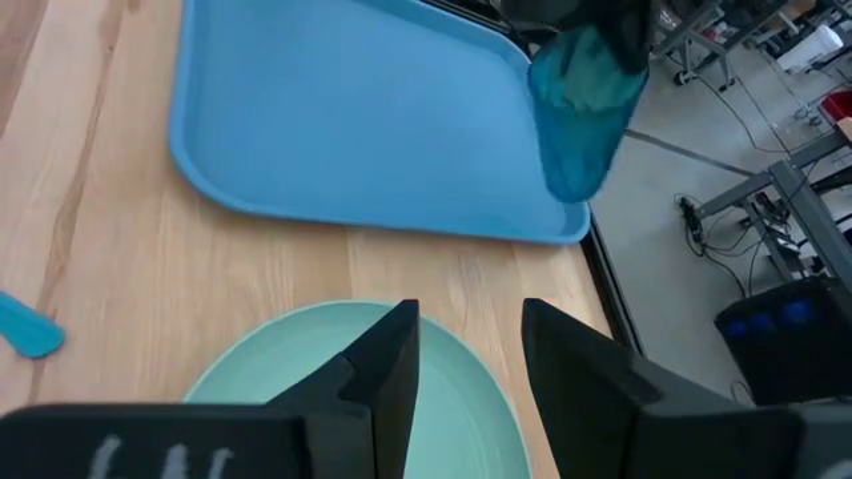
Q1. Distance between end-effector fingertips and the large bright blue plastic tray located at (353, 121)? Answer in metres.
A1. 0.36 metres, roughly.

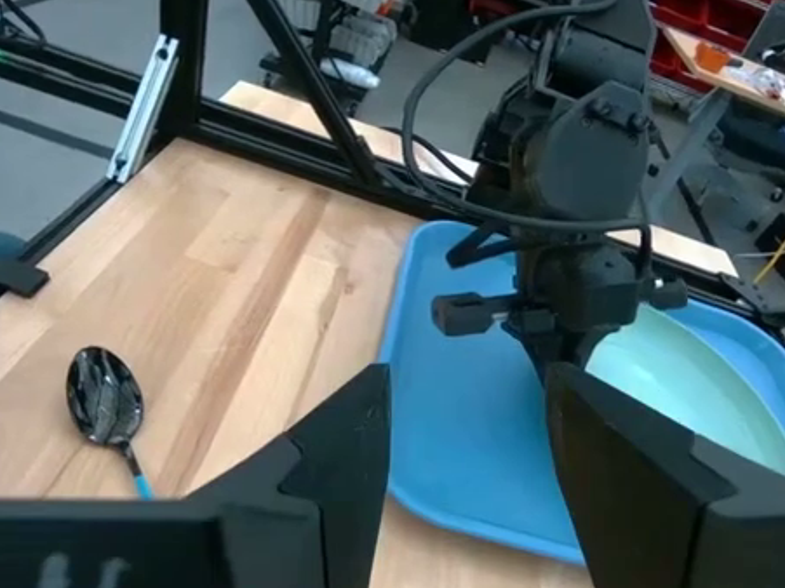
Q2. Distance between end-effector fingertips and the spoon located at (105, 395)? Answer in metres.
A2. 0.30 metres, roughly.

